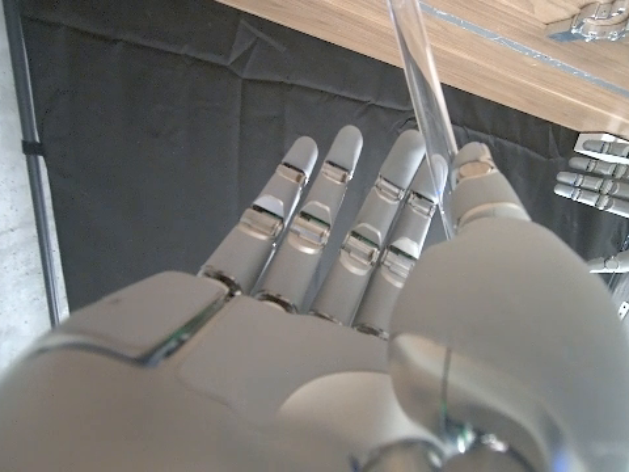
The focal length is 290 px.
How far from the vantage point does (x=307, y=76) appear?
63.8 centimetres

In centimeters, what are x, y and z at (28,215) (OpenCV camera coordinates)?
(-60.4, -3.8, 72.8)

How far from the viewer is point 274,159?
68.8 centimetres

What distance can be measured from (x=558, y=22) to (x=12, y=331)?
118.6 centimetres

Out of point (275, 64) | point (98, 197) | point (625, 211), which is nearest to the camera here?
point (625, 211)

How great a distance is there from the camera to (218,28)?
615 millimetres

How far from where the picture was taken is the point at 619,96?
1.421 feet

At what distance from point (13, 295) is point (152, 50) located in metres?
0.611

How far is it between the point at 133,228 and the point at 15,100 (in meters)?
0.283

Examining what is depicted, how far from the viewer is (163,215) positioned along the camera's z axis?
725mm

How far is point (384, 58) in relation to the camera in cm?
59.9

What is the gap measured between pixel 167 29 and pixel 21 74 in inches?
10.93

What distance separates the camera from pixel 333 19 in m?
0.499

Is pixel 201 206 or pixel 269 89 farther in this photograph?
pixel 201 206

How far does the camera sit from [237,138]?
675 mm

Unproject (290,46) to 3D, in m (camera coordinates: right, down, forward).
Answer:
(-0.044, -0.358, 0.623)

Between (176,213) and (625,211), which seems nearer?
(625,211)

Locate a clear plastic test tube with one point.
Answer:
(421, 97)
